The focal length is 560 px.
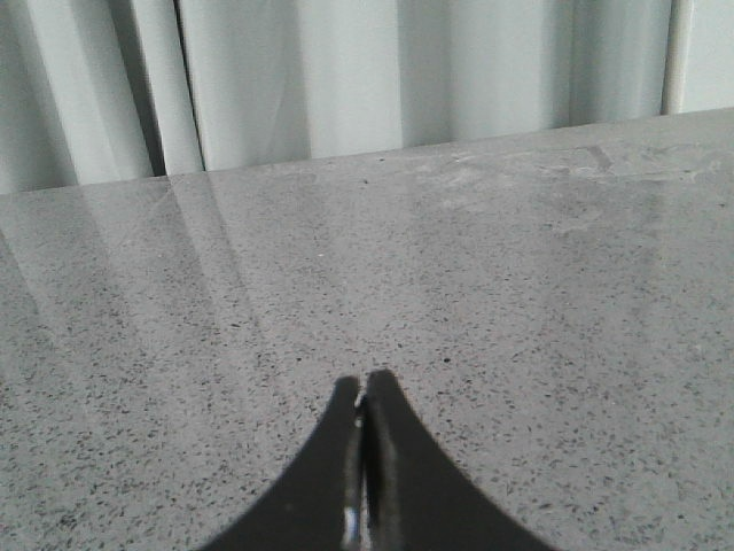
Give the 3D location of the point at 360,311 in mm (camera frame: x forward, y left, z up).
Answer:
(325, 1, -28)

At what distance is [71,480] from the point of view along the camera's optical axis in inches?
9.00

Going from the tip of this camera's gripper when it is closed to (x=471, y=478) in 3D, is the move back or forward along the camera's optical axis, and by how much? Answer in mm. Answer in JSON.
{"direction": "forward", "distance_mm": 90}

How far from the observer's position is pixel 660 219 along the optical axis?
1.293 feet

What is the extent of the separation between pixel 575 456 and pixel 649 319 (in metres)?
0.11

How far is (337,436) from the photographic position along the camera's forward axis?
0.09m

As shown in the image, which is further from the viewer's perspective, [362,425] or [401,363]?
[401,363]

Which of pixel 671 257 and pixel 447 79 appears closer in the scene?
pixel 671 257

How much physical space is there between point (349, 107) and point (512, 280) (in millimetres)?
372

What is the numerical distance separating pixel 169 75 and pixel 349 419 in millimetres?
598

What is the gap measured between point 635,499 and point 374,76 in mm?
524

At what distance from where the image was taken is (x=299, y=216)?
1.583 feet

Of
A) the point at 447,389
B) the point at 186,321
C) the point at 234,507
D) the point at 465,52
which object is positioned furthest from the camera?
the point at 465,52

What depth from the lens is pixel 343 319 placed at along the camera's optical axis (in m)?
0.32

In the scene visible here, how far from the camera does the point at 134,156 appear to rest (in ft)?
2.12

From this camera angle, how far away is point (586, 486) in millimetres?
198

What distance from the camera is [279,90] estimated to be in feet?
2.08

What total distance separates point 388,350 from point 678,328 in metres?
0.14

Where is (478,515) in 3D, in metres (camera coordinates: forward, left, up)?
(0.066, -0.013, -0.029)

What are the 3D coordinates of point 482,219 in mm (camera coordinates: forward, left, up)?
(431, -91, 32)

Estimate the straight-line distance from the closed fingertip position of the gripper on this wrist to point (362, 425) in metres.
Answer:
0.03

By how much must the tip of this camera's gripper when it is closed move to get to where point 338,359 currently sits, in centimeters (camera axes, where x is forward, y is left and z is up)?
(16.7, 1.5, -1.7)

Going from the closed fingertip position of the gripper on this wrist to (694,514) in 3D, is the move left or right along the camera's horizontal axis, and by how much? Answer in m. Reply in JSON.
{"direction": "right", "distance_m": 0.104}

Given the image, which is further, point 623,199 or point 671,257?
point 623,199

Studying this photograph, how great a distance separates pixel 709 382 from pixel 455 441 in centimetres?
11.1

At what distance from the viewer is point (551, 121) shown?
2.153ft

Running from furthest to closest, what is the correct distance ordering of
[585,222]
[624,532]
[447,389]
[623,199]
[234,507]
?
[623,199]
[585,222]
[447,389]
[234,507]
[624,532]
